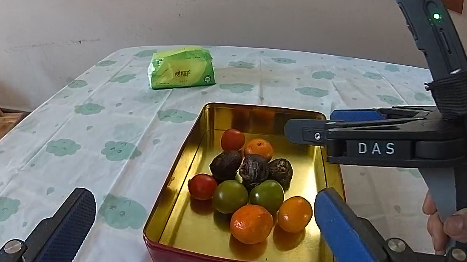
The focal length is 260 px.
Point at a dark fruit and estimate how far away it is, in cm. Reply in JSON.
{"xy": [224, 166], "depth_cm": 30.0}
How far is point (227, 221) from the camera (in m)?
0.261
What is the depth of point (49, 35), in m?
1.142
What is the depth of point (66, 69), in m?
1.218
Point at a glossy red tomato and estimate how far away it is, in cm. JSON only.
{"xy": [203, 185], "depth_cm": 27.6}
